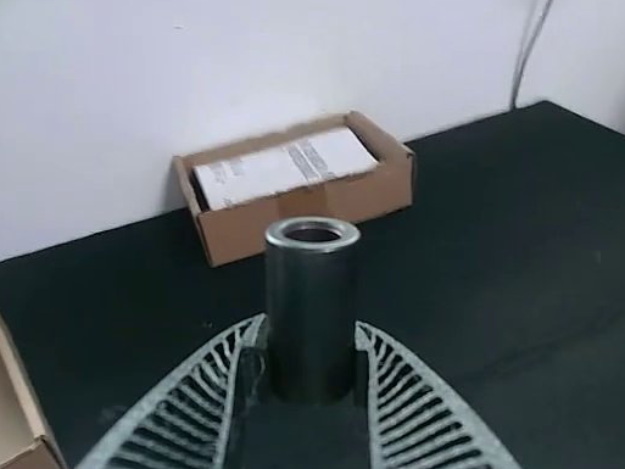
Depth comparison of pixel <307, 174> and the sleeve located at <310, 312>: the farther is pixel <307, 174>.
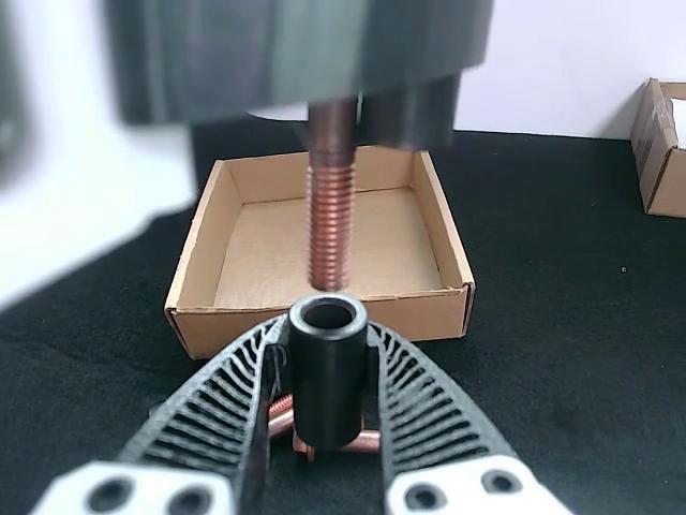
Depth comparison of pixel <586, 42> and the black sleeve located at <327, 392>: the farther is pixel <586, 42>.
